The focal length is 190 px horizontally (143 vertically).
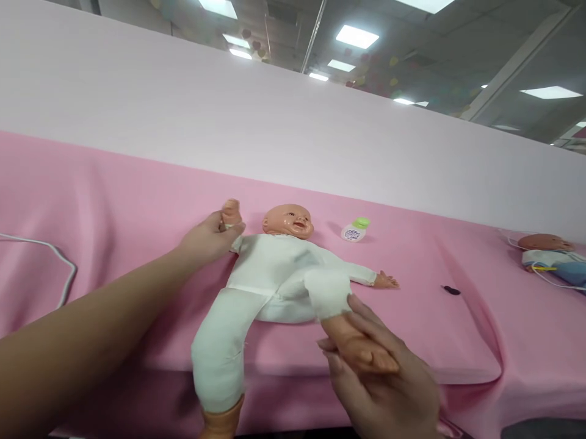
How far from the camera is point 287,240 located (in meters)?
0.393

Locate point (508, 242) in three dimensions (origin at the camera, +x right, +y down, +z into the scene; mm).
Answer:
(1042, 151, 1020)

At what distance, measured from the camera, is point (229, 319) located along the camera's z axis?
0.770 feet

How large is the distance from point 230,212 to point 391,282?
392mm

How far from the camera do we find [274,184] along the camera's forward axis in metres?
0.693

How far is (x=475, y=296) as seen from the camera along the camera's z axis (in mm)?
482

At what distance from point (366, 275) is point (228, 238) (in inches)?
11.48

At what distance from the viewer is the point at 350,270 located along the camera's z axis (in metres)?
0.401

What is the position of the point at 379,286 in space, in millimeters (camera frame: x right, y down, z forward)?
(182, 187, 425)

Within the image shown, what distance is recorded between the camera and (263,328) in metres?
0.281

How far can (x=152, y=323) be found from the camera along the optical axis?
234 millimetres

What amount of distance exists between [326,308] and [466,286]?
0.501m

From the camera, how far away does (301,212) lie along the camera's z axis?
43.4 cm

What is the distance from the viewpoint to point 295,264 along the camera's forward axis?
335 mm

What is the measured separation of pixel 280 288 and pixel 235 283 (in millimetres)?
71

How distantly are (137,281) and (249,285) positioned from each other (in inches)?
5.65

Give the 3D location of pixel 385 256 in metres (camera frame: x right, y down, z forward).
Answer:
(0.259, 0.139, 0.567)
